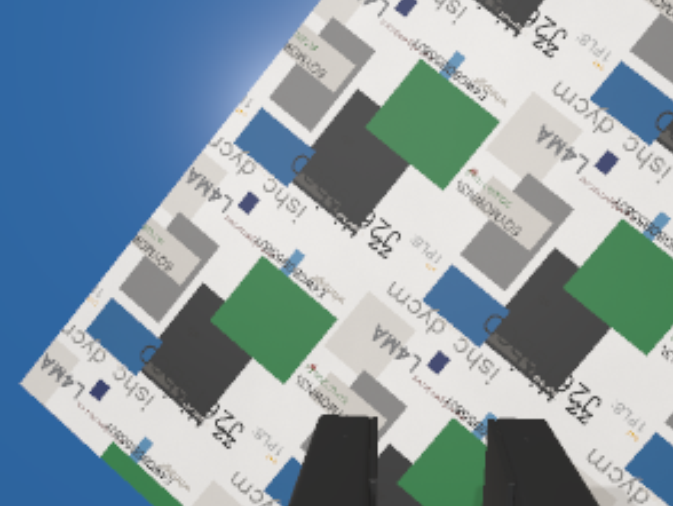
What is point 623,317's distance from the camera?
217mm

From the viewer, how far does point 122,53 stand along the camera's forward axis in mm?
253

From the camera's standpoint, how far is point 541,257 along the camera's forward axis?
8.76 inches

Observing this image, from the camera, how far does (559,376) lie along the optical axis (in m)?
0.22

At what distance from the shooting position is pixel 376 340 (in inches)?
9.05

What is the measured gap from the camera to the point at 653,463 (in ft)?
0.69
